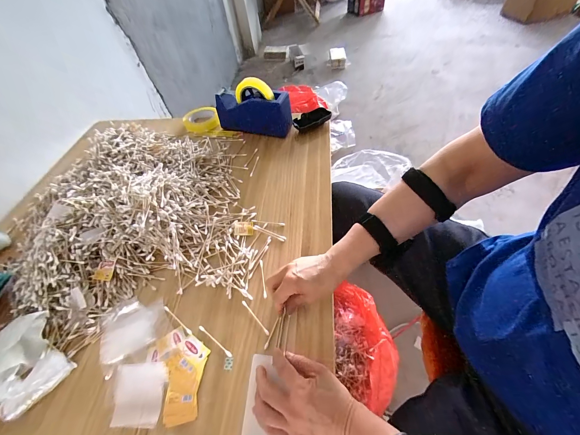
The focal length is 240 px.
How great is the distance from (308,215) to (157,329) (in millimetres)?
353

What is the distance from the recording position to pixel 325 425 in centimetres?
29.6

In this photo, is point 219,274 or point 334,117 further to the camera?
point 334,117

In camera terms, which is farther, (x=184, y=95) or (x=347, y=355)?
(x=184, y=95)

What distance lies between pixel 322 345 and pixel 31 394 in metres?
0.44

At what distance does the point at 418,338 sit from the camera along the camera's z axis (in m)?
0.89

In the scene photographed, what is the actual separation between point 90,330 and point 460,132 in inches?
73.13

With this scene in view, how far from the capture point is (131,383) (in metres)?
0.37

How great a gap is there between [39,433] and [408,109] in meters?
1.96

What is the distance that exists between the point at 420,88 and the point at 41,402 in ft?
7.18

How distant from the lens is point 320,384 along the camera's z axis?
1.024ft

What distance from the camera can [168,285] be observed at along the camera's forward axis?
1.550 ft

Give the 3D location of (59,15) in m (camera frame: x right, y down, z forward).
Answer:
(-0.854, -0.746, 0.902)

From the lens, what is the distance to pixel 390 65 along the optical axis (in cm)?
184.1

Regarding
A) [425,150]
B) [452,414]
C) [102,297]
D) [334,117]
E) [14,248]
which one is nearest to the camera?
[452,414]

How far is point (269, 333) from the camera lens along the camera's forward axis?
0.40 m

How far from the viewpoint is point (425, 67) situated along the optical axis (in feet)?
5.92

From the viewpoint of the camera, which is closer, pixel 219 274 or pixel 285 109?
pixel 219 274

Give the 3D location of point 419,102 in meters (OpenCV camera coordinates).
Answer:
(0.856, -0.759, 1.609)

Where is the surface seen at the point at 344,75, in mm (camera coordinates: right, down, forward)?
(401, -1037, 1782)

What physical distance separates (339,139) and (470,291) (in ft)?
4.28

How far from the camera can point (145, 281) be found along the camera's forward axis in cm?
47.6

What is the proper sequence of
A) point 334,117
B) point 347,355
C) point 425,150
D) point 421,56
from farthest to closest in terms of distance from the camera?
point 421,56, point 334,117, point 425,150, point 347,355
